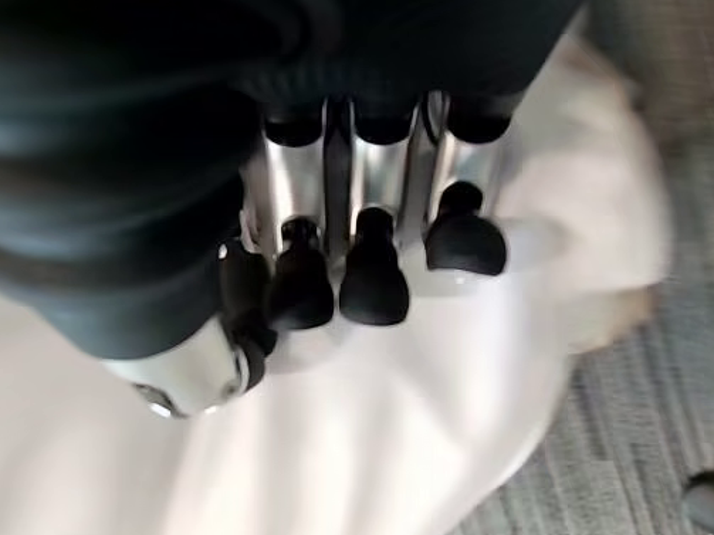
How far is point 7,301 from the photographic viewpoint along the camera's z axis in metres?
0.172

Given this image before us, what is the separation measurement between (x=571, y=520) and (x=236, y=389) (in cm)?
56.5

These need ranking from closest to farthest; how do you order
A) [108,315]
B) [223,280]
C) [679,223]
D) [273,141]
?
1. [108,315]
2. [273,141]
3. [223,280]
4. [679,223]

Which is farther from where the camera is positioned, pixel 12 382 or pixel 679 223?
pixel 679 223

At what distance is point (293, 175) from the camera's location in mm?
113

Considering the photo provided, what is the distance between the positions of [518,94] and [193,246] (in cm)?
6.9

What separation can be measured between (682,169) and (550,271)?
0.419 metres

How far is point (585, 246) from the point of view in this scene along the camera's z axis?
0.189 m

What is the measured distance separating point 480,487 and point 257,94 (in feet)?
0.603

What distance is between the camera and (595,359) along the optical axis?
0.527 m

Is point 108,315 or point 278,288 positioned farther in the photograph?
point 278,288

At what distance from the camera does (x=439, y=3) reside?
0.068 meters

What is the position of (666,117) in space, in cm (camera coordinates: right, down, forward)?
(31.9, -15.4, 51.1)

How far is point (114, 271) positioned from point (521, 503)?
24.18 inches

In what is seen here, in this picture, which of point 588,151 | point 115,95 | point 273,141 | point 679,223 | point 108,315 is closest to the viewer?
point 115,95

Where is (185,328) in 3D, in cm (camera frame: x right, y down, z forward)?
(-3.3, 1.2, 8.4)

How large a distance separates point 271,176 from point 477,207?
0.175 feet

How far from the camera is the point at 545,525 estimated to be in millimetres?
539

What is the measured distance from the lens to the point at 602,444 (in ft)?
1.703

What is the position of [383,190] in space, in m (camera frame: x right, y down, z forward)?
(0.007, -0.020, 0.121)

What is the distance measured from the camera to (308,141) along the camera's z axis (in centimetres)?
10.8

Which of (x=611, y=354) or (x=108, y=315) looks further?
(x=611, y=354)

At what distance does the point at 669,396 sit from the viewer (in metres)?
0.497
